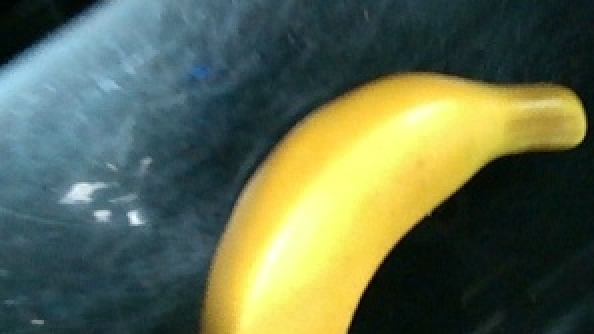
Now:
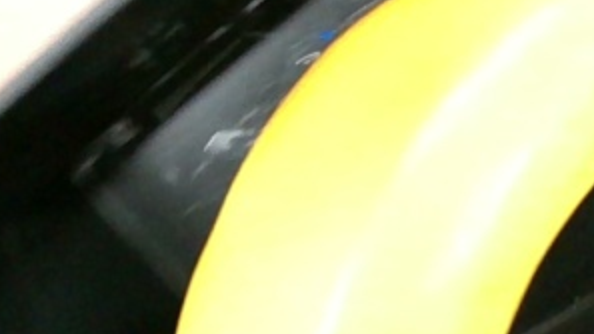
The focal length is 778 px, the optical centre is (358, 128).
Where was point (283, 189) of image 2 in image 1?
moved
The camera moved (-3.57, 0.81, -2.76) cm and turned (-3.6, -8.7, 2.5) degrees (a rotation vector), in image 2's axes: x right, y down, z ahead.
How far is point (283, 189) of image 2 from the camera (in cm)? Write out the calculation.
Match in image 1: it moved, so can't triangulate
Estimated depth ≈ 9.9 cm
